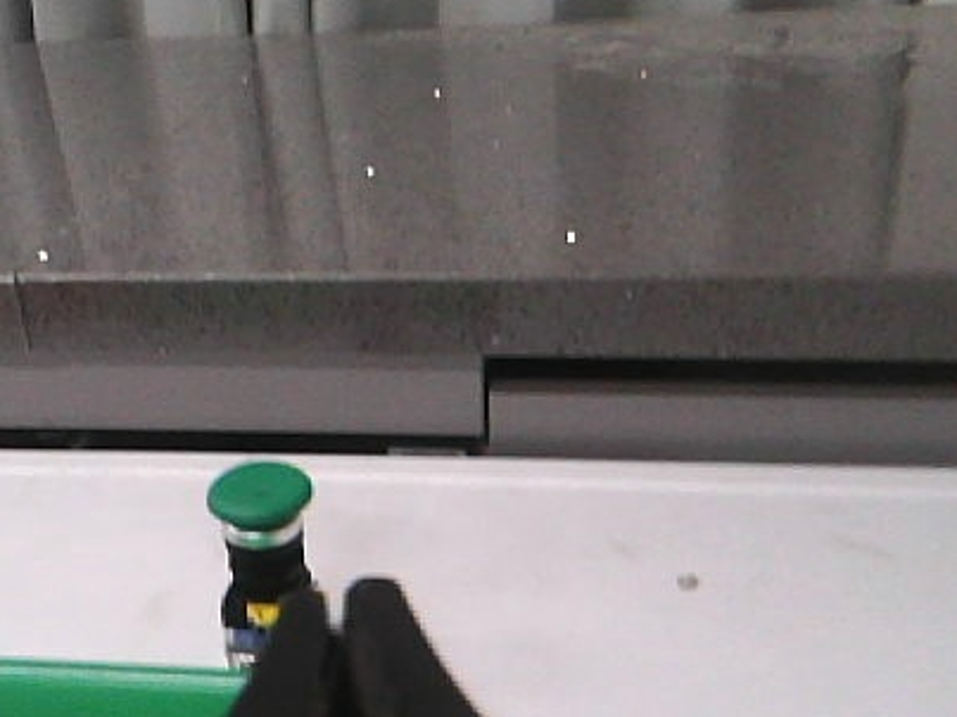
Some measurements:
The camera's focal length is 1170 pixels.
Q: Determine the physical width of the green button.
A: 0.036 m
